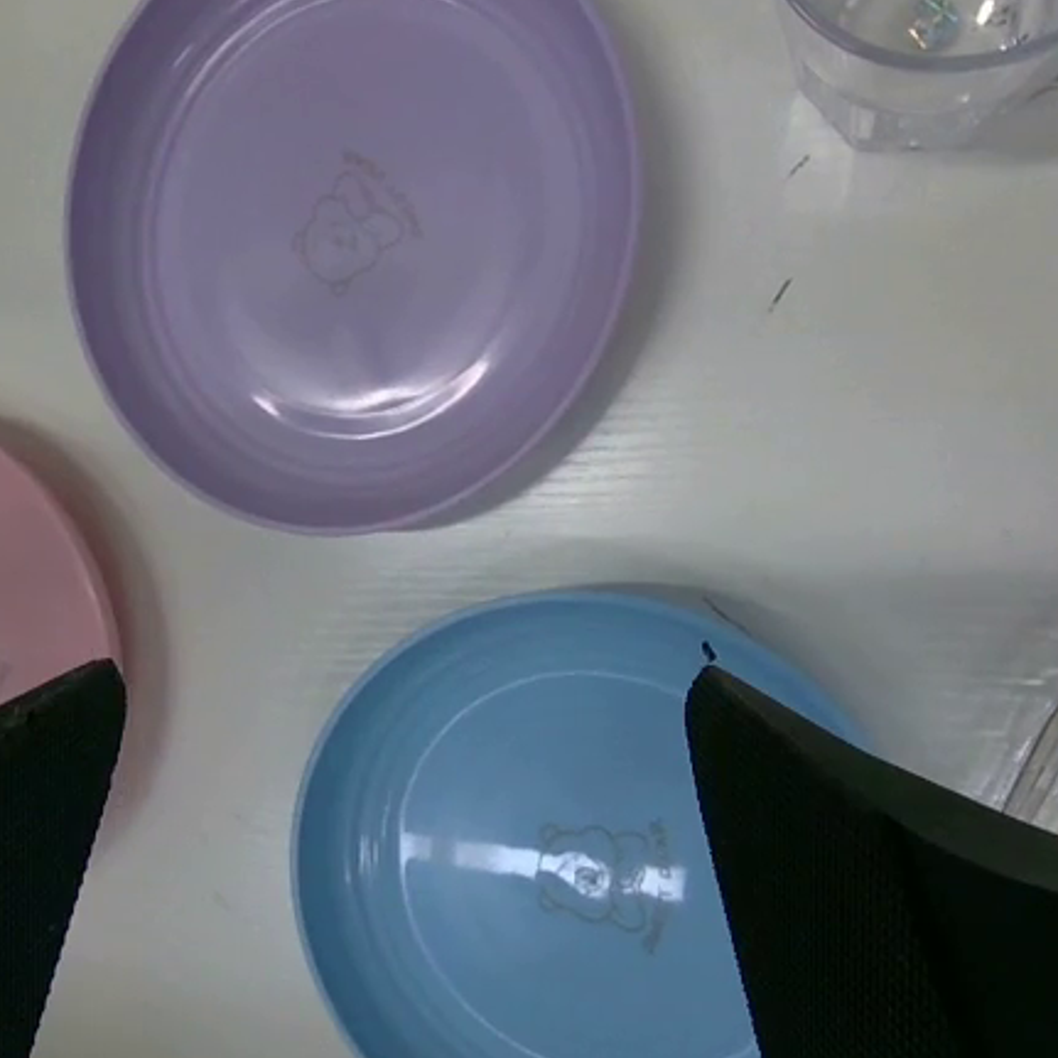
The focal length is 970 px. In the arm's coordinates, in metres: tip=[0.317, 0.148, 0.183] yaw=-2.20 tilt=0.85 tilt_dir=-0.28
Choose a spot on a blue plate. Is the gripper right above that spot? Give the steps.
Blue plate: pixel (511, 924)
Going straight down, the gripper lands at: (618, 580)
Error right in the image ≈ -0.033 m
Error up in the image ≈ -0.118 m
Image right, in the arm's axes = (cos(yaw), sin(yaw)) = (cos(-2.20), sin(-2.20)) = (-0.589, -0.808)
Image up, in the arm's axes = (-sin(yaw), cos(yaw)) = (0.808, -0.589)
Move = error right * image right + error up * image up = -0.033 * (-0.589, -0.808) + (-0.118) * (0.808, -0.589) = (-0.076, 0.096) m
Target = tip + move = (0.317, 0.148) + (-0.076, 0.096) = (0.241, 0.244) m
Length of the move = sqrt((-0.076)^2 + 0.096^2) = 0.122 m
Lined up (within 0.02 m)? 0.122 >= 0.02, so no
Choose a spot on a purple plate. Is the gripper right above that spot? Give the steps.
Purple plate: pixel (354, 202)
Going straight down, the gripper lands at: (618, 580)
Error right in the image ≈ -0.090 m
Error up in the image ≈ 0.124 m
Image right, in the arm's axes = (cos(yaw), sin(yaw)) = (cos(-2.20), sin(-2.20)) = (-0.589, -0.808)
Image up, in the arm's axes = (-sin(yaw), cos(yaw)) = (0.808, -0.589)
Move = error right * image right + error up * image up = -0.090 * (-0.589, -0.808) + 0.124 * (0.808, -0.589) = (0.153, 0.000) m
Target = tip + move = (0.317, 0.148) + (0.153, 0.000) = (0.470, 0.148) m
Length of the move = sqrt(0.153^2 + 0.000^2) = 0.153 m
Lined up (within 0.02 m)? 0.153 >= 0.02, so no
